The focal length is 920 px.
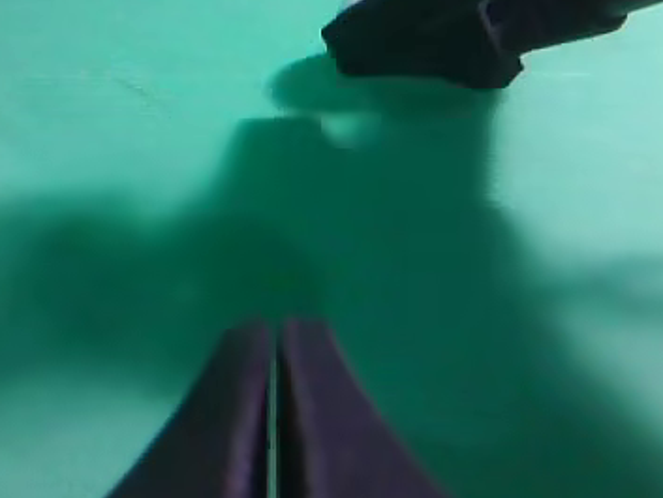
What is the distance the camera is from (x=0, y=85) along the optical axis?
369 millimetres

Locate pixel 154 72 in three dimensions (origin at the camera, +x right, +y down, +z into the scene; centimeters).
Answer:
(-7.4, -7.4, 37.8)

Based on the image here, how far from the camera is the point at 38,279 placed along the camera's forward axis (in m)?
0.311

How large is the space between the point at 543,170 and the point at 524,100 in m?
0.037

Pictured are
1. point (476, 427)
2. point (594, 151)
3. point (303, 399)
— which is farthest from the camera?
point (594, 151)

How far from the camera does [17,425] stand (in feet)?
0.917

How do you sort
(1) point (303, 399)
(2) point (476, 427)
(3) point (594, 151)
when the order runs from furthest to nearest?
(3) point (594, 151)
(2) point (476, 427)
(1) point (303, 399)

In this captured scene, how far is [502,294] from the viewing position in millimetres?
314

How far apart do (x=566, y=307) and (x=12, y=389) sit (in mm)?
178

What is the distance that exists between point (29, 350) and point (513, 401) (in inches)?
5.96

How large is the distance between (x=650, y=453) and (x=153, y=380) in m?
0.147

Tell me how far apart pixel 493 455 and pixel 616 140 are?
143 millimetres

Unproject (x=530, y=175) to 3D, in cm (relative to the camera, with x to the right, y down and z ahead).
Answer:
(7.3, -2.7, 34.6)

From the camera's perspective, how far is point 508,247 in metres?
0.326

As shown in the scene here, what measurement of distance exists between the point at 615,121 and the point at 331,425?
302 millimetres

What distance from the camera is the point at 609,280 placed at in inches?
12.51

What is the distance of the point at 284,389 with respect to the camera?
0.100m

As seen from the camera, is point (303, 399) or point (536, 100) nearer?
point (303, 399)

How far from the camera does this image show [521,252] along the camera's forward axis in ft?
1.064

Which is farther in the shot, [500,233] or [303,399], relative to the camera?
[500,233]

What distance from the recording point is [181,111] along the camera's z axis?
36.5 centimetres

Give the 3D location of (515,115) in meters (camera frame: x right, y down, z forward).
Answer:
(0.072, -0.052, 0.366)
